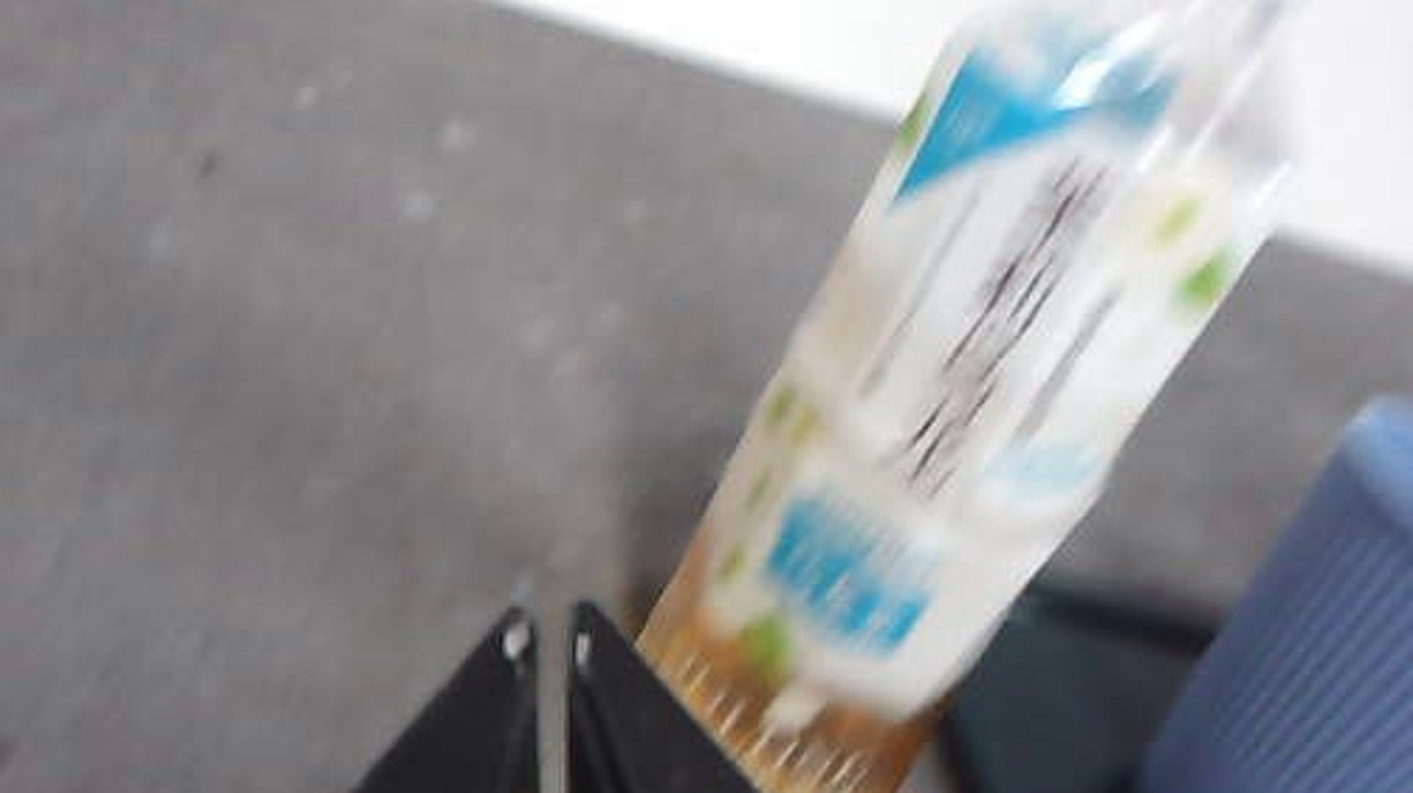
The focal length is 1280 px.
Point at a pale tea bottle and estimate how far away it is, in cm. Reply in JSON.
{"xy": [985, 368], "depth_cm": 21.3}
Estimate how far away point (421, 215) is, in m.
0.481
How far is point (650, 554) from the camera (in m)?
0.358
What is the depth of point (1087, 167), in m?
0.197
